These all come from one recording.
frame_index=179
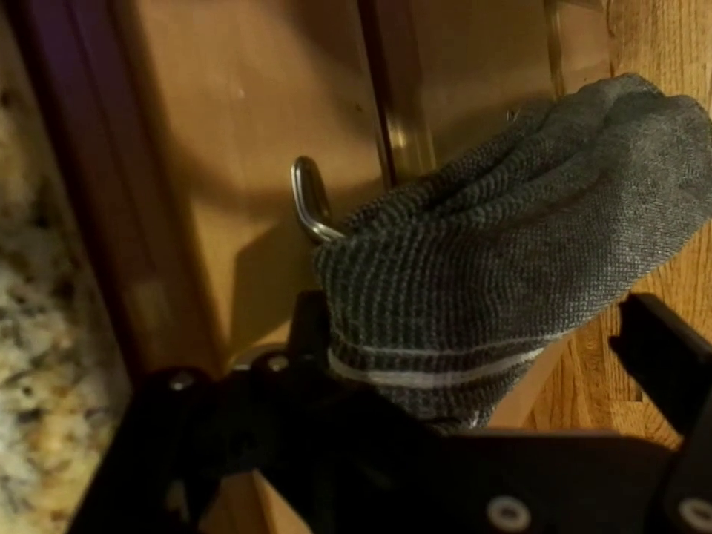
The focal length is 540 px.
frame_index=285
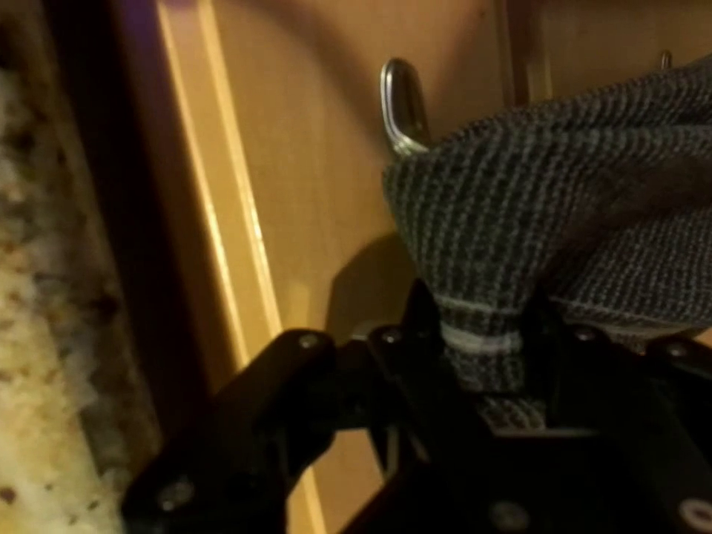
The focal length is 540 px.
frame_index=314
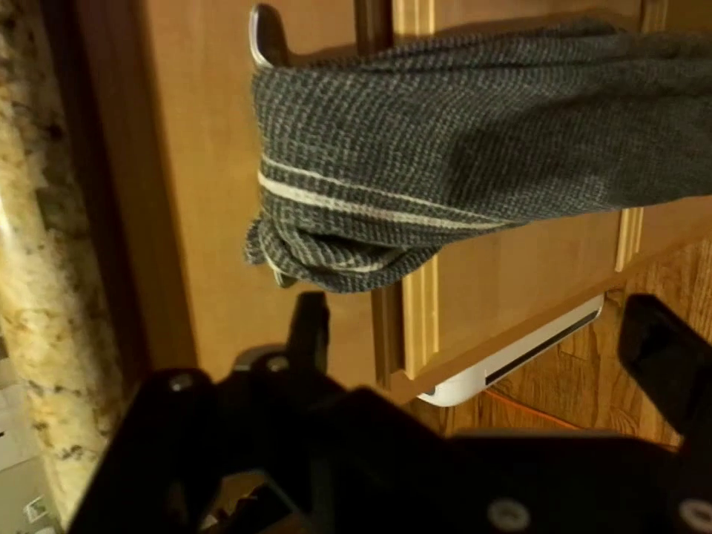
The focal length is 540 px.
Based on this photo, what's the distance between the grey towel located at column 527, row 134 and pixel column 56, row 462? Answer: about 25.9 cm
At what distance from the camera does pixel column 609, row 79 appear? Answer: about 30.4 cm
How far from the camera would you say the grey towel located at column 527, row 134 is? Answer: about 28.1 cm
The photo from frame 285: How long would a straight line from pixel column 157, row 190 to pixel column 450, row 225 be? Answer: about 7.4 cm
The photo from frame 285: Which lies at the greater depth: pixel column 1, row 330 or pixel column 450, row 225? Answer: pixel column 450, row 225
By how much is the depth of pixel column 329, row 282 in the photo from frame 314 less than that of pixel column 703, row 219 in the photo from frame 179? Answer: 11.3 cm
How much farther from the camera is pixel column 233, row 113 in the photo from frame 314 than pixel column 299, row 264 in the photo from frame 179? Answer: 5.2 cm
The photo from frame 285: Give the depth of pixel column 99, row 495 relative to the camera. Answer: about 11.0 cm
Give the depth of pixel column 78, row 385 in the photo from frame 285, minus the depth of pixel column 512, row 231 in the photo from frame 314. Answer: -29.8 cm
